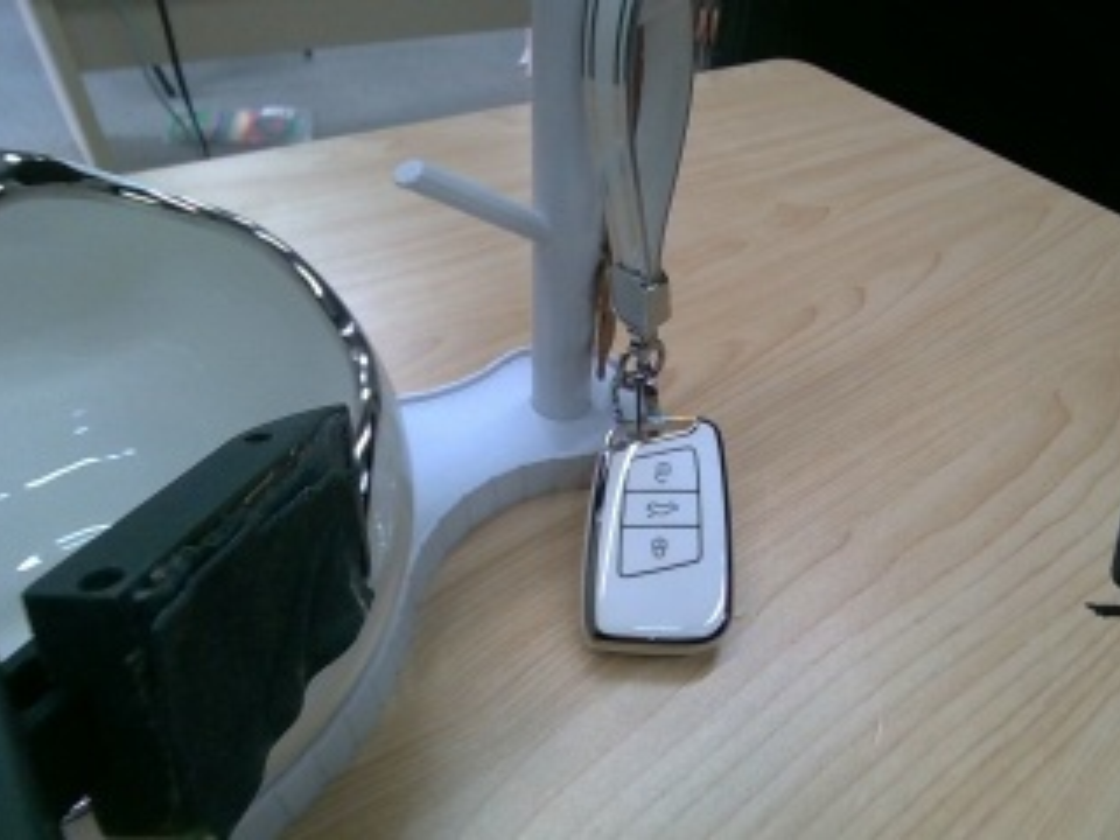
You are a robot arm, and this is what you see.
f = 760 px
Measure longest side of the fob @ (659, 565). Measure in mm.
~64 mm
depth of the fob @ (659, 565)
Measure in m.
~0.204 m
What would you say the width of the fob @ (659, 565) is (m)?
~0.038 m
